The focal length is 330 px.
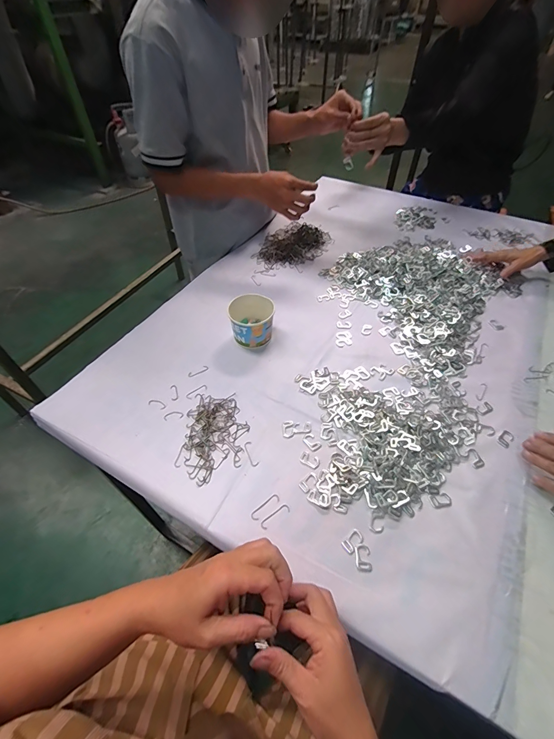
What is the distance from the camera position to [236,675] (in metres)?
0.454

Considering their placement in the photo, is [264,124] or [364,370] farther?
[264,124]

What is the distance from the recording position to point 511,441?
1.795 feet

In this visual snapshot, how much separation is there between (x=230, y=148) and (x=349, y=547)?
828 mm

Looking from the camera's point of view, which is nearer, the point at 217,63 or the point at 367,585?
the point at 367,585

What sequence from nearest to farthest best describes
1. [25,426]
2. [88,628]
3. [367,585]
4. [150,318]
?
[88,628] < [367,585] < [150,318] < [25,426]

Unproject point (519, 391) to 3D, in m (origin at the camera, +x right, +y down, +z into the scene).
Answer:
(0.446, 0.041, 0.612)

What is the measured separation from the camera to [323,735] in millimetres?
268

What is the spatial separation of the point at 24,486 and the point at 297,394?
4.225 ft

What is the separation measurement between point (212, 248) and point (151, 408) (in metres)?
0.510

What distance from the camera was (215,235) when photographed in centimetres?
90.2

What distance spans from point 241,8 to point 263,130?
23.7 centimetres

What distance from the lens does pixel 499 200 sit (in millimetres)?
1138

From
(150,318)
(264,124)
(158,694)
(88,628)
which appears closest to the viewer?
(88,628)

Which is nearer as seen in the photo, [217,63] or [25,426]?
[217,63]

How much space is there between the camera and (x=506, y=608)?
399 millimetres

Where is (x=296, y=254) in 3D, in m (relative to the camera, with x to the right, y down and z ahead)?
(0.052, -0.316, 0.910)

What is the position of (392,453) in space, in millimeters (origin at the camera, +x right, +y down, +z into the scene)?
(178, 129, 515)

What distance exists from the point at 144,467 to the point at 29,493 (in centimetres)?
110.6

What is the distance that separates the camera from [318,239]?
94.2cm

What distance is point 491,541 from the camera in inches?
17.63

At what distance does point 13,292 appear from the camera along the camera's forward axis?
209.3cm

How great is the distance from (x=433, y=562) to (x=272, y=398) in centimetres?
34.0
